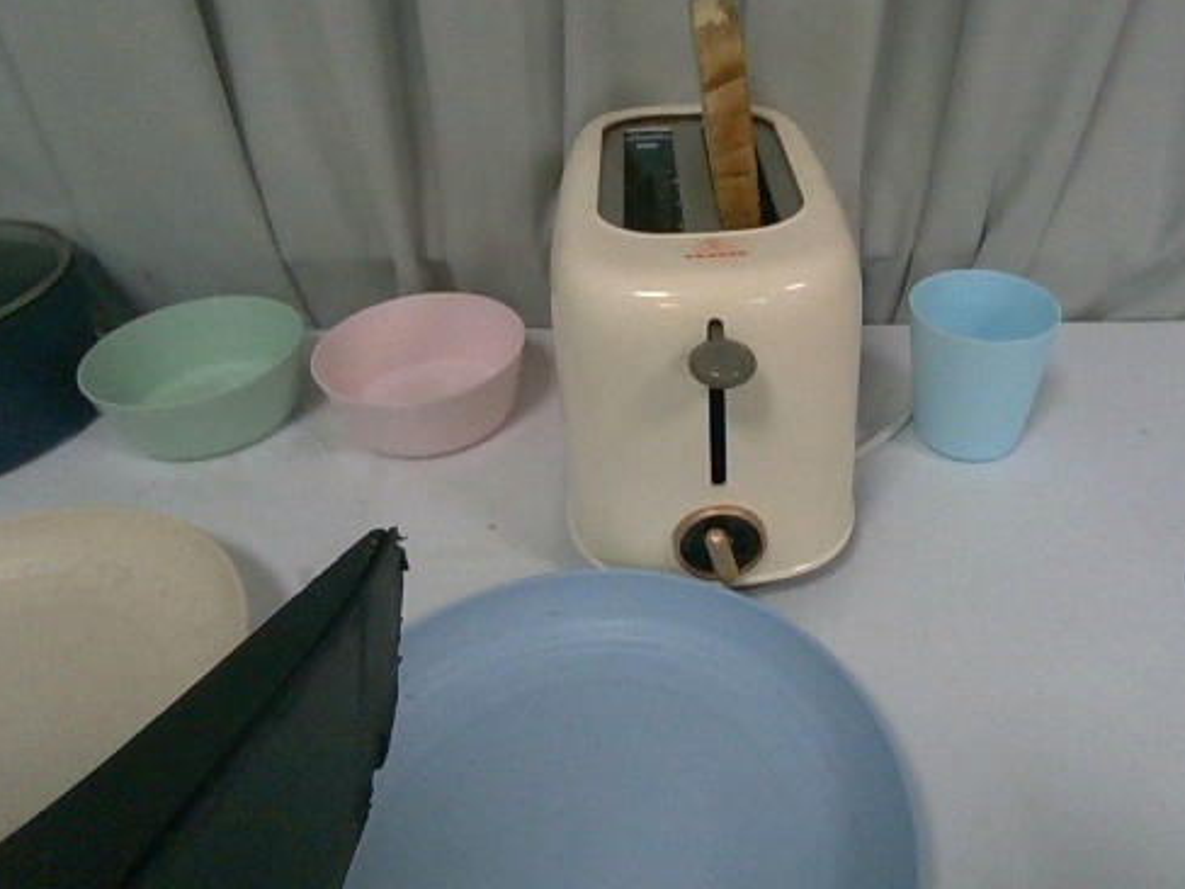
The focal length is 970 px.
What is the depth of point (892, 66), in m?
0.533
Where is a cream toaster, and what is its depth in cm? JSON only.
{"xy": [710, 341], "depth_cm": 35.6}
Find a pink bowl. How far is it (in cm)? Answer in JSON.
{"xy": [418, 372], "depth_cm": 59.1}
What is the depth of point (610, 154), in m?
0.487
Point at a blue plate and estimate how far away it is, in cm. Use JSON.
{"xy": [622, 729], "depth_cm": 37.0}
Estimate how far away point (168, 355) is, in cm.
57.7
